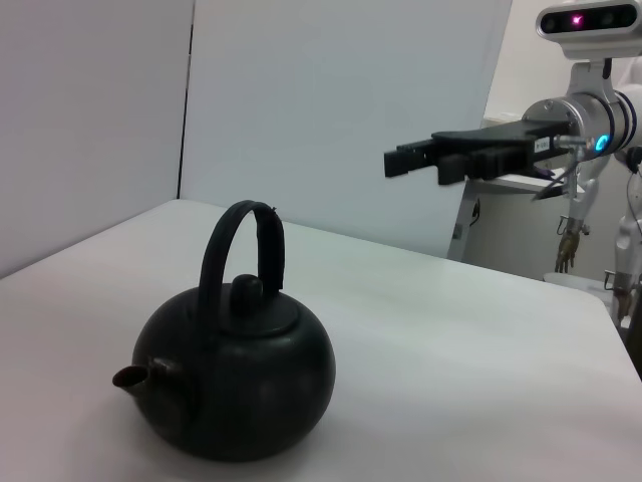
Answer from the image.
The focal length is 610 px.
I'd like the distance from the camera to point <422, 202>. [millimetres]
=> 832 millimetres.
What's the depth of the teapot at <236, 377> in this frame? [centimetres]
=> 35.8 centimetres.
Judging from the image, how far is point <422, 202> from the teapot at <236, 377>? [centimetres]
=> 52.9 centimetres.
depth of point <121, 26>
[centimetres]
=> 67.5 centimetres.
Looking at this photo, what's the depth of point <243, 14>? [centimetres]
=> 80.8 centimetres.
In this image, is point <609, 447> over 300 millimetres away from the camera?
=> Yes.
